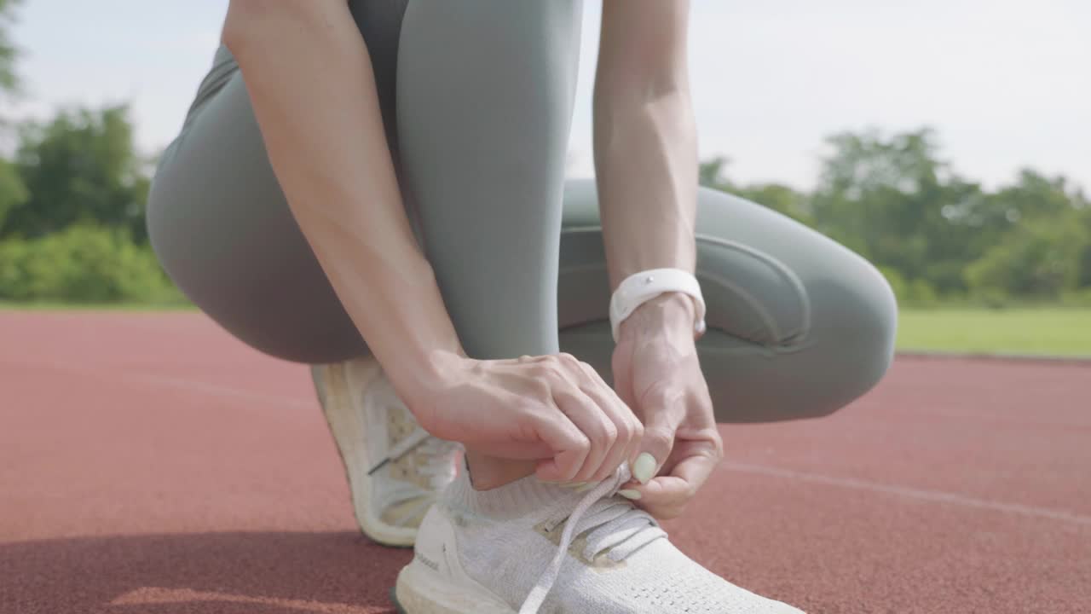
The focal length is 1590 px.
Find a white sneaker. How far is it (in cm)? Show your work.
Location: (557, 556)
Edge pixels: (417, 543), (799, 612)
Size in the image = √((799 − 417)² + (612 − 543)²) = 388 px
Real size ≈ 21.1 cm
Depth = focal length × real size / size in the image = 1590 × 21.1 / 388 = 86.5 cm
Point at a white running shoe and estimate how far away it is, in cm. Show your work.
Location: (383, 449)
Edge pixels: (343, 364), (416, 536)
Size in the image = √((416 − 343)² + (536 − 364)²) = 187 px
Real size ≈ 13.7 cm
Depth = focal length × real size / size in the image = 1590 × 13.7 / 187 = 116.5 cm
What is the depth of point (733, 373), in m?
1.11
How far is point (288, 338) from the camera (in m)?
1.10
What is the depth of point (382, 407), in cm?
116.1
